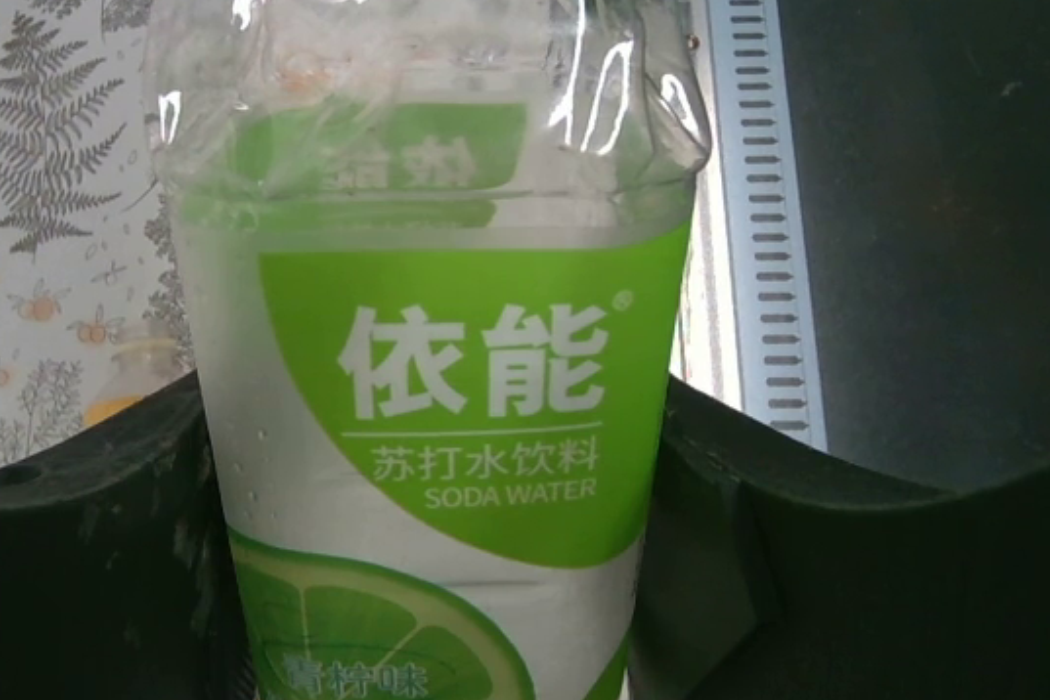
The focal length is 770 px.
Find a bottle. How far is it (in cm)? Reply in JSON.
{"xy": [433, 133], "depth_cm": 7.0}
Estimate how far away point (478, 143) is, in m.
0.070
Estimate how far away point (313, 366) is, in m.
0.074
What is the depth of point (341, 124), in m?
0.070
